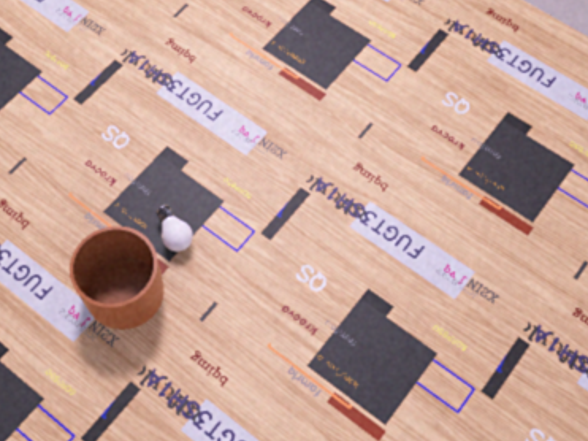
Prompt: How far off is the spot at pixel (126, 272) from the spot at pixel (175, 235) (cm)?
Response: 6.9

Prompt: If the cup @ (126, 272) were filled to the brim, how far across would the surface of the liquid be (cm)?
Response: 8.2

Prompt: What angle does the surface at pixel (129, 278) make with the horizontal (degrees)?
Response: 0

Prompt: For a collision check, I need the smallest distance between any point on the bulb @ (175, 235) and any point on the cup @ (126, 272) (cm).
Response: 2.2

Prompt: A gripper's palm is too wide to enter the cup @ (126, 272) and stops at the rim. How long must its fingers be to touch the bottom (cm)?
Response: 6.9

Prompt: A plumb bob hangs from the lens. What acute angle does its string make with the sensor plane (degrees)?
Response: 64

